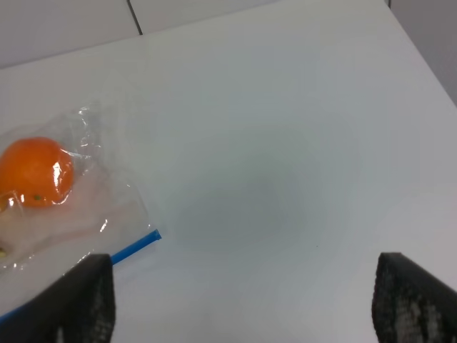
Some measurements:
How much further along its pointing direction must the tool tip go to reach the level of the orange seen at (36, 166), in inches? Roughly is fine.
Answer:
13 inches.
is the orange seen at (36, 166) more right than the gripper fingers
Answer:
No.
